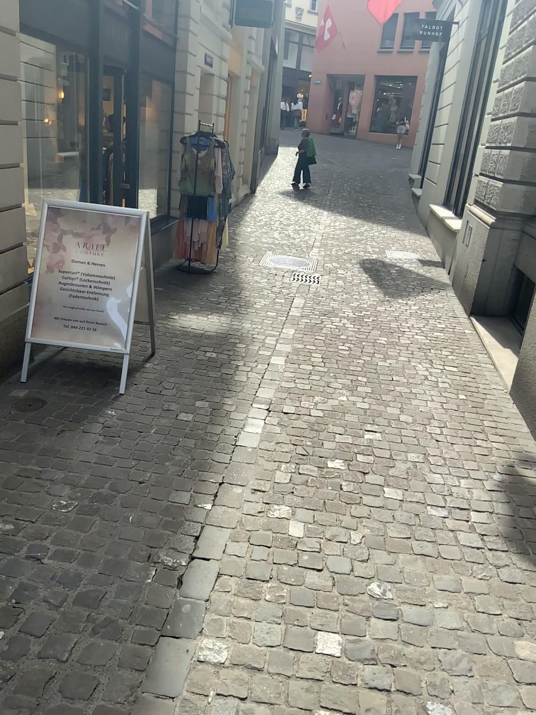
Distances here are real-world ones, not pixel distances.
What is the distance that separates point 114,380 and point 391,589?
2.27 metres

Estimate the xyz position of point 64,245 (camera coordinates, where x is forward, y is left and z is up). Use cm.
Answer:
(375, 128, 66)

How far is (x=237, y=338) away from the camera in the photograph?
4.84 m

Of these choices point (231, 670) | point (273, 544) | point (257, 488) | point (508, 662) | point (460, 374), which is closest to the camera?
point (231, 670)

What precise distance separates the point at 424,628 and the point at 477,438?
1777mm

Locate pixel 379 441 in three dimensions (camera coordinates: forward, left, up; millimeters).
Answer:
(3434, -652, -530)

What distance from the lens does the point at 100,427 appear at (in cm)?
323

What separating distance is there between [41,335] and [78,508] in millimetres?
1527

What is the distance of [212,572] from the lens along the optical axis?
225cm

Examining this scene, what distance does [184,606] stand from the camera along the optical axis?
2064 millimetres

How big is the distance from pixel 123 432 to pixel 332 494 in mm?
1177

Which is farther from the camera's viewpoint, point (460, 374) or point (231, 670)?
point (460, 374)

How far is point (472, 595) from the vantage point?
2264 mm

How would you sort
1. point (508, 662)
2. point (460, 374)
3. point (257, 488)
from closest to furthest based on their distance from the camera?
1. point (508, 662)
2. point (257, 488)
3. point (460, 374)

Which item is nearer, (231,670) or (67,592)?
(231,670)

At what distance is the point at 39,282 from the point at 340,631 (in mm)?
2760

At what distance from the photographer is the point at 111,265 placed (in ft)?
12.3

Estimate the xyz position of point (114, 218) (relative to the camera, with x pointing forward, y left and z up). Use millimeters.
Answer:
(3795, 976, 843)

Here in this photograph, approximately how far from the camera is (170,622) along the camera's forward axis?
6.51 ft

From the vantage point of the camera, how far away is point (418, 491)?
2.94 m

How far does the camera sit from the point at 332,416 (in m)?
3.68

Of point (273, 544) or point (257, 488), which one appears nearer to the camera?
point (273, 544)

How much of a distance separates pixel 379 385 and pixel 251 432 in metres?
1.26
